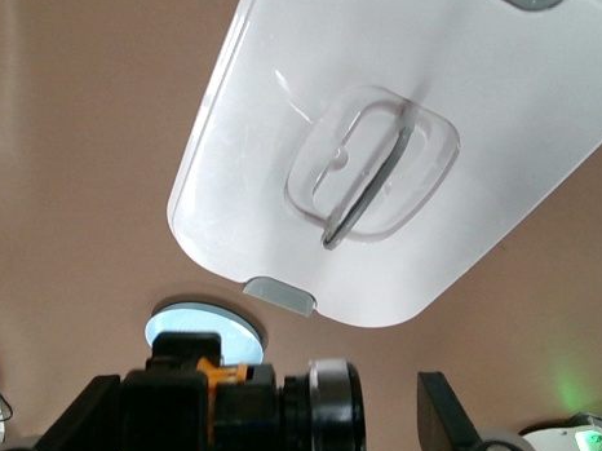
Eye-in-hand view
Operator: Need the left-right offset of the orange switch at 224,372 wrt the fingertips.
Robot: Left 0.015 meters
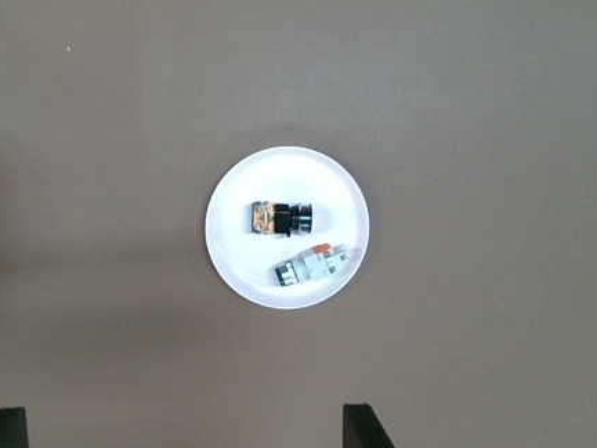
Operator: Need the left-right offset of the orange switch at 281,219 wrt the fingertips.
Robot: Right 0.083 meters
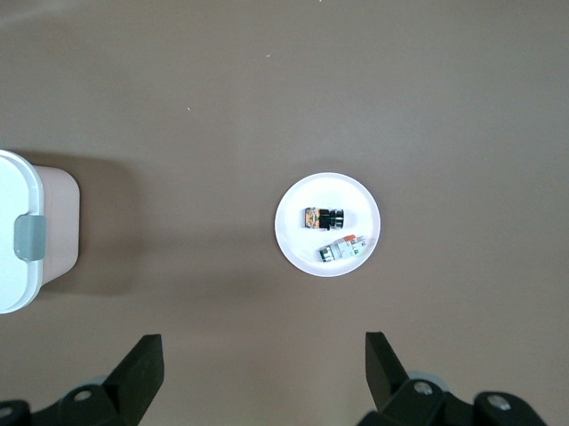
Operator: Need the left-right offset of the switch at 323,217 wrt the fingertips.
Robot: Right 0.079 meters
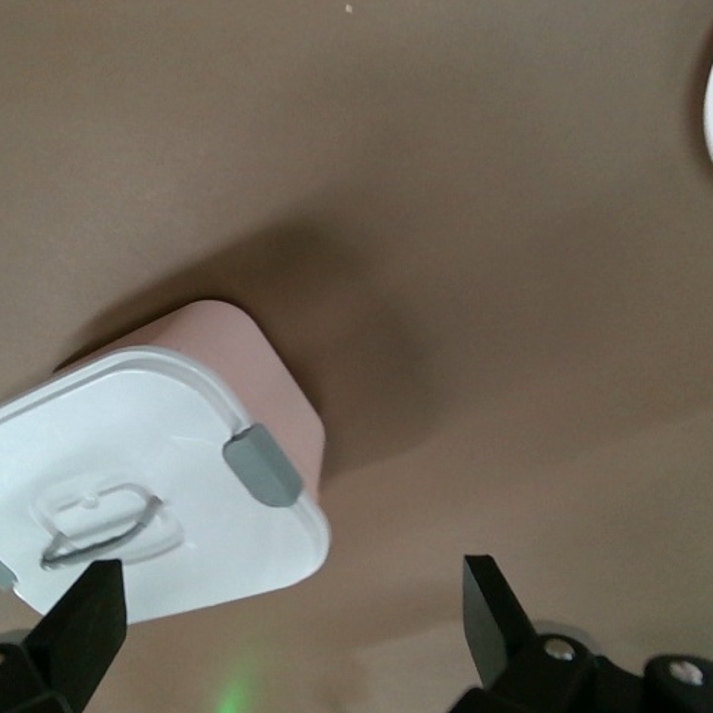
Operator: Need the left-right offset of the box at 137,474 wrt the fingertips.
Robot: Left 0.130 meters
